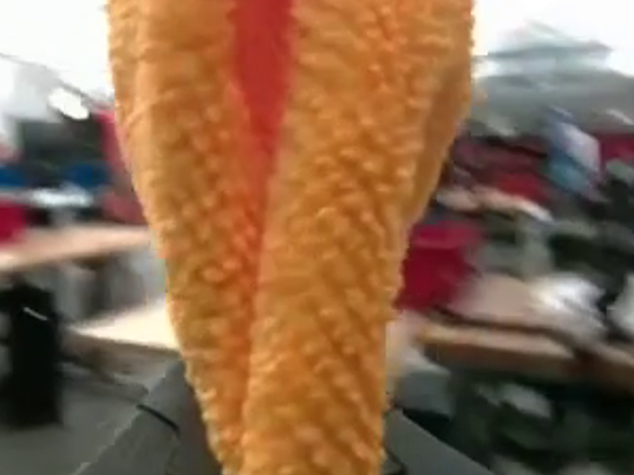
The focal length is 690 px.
Q: Of the spot at <115, 429> and the spot at <321, 111>, which one is farther from the camera?
A: The spot at <115, 429>
Q: Judging by depth only, is the spot at <465, 236> nearer to the viewer than the spot at <215, 234>? True or false?
A: False
Q: How far off is the spot at <100, 444> from whoever took this picture? (in cm) Round it.
A: ~304cm
Q: How far from the camera would you say the spot at <312, 425> is? (in cm) Round it.
A: ~7cm
